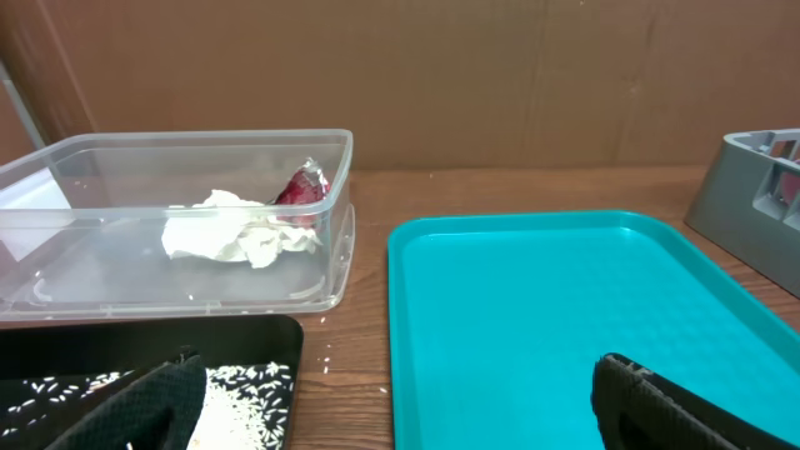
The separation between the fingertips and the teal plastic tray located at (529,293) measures 30 cm.
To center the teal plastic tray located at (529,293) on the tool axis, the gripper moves 12 cm right and 14 cm down.
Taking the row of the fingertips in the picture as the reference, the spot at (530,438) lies below it.
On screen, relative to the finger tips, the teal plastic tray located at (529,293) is higher.
